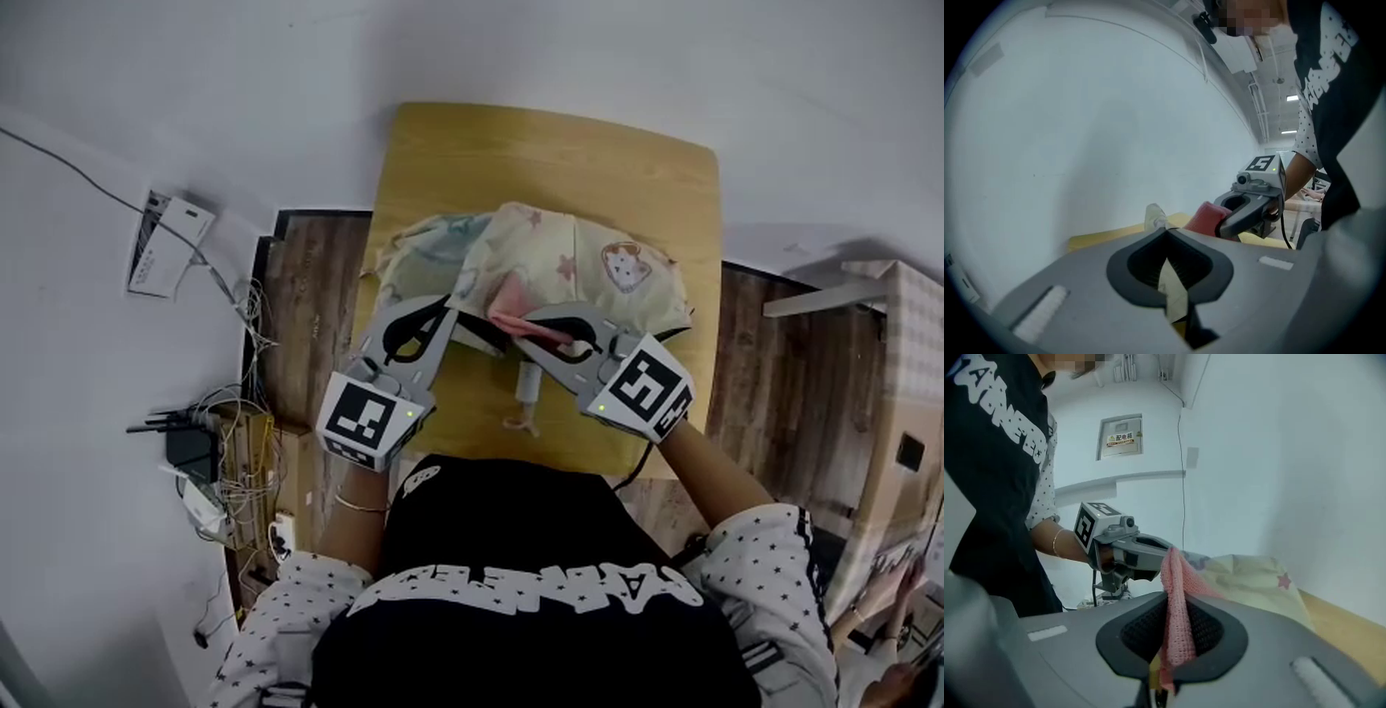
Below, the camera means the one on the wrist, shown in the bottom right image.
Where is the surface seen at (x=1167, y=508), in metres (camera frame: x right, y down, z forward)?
(0.017, -0.206, 1.079)

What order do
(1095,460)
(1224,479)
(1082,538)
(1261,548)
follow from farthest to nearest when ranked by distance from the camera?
(1095,460) > (1224,479) > (1261,548) > (1082,538)

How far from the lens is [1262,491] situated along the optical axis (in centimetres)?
37.6

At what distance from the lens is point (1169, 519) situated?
3.562ft

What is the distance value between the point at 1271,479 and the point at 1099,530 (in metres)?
0.534

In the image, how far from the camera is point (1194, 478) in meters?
1.025

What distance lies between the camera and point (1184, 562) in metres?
0.121

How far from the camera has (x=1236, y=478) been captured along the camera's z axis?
1.701ft

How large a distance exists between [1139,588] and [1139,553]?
1.063m

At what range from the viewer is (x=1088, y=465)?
3.235ft

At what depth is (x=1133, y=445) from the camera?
3.366ft

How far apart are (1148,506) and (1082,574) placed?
0.943 metres

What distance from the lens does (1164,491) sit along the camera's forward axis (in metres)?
1.070

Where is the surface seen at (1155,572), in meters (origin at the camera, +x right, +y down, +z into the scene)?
(-0.017, 0.075, 0.213)

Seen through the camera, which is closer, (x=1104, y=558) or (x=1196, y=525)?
(x=1104, y=558)

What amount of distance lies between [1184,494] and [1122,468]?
602mm

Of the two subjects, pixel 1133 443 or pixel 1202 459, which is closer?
pixel 1202 459

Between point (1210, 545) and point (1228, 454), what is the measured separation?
617mm

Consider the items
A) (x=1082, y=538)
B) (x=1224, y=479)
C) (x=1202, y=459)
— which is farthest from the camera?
(x=1202, y=459)

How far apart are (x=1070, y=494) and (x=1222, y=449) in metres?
1.432

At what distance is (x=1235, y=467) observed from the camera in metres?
0.509

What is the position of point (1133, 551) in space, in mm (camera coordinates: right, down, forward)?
(-44, 28, 164)

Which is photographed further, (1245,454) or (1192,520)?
(1192,520)
